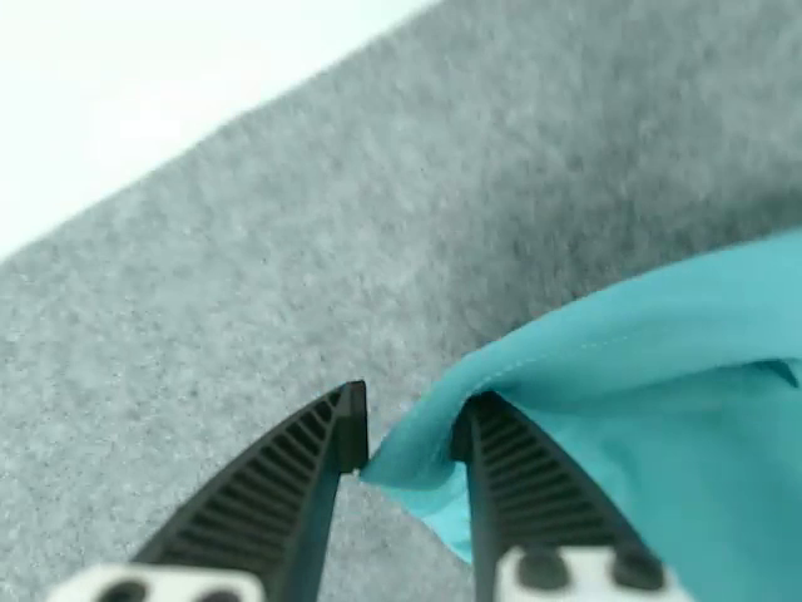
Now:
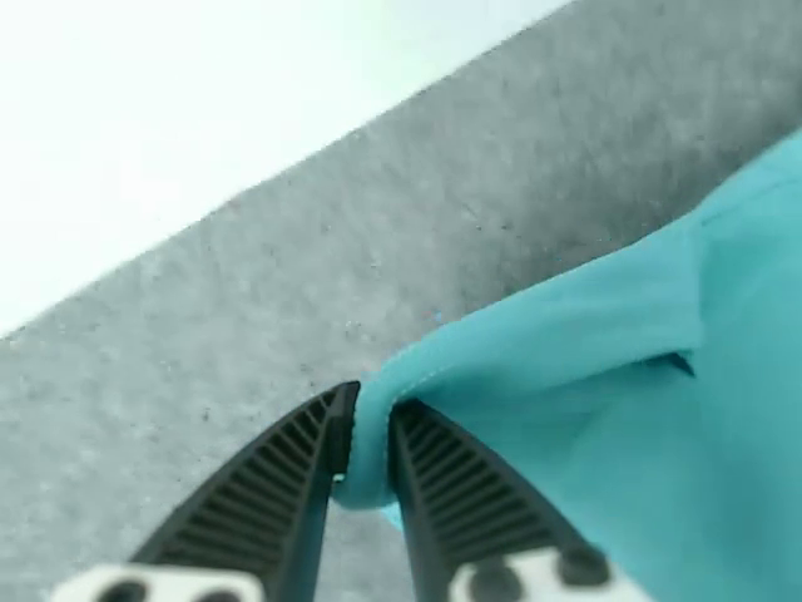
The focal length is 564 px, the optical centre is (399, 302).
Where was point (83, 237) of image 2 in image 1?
[42, 170]
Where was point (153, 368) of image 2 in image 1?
[131, 330]
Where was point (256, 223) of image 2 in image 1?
[254, 157]
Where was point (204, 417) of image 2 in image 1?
[193, 392]
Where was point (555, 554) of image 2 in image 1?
on the gripper
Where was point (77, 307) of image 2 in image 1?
[41, 255]
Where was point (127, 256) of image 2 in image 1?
[98, 194]
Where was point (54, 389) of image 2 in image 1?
[17, 351]
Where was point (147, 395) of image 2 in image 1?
[125, 363]
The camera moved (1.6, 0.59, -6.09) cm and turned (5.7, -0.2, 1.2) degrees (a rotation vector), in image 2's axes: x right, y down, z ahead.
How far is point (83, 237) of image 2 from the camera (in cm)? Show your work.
Match in image 1: (42, 170)
Lens distortion: small
Without the rotation = (42, 170) rotated by (-5.7, 0.2, -1.2) degrees = (49, 236)
Disparity in x = 49 - 83 = -34 px
Pixels from centre = 49 - 399 = -350 px
Depth = (focal length * move right - pixels from centre * move ahead) / disparity = (564 * 1.6 - (-350) * (-6.09)) / (-34) = (902.4 - 2131.5) / (-34) = -1229.1 / (-34) = 36.1 cm
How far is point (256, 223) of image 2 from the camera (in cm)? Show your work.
Match in image 1: (254, 157)
Lens distortion: small
Without the rotation = (254, 157) rotated by (-5.7, 0.2, -1.2) degrees = (257, 219)
Disparity in y = 219 - 223 = -4 px, too small to triangulate
Estimated depth ≈ 35.7 cm
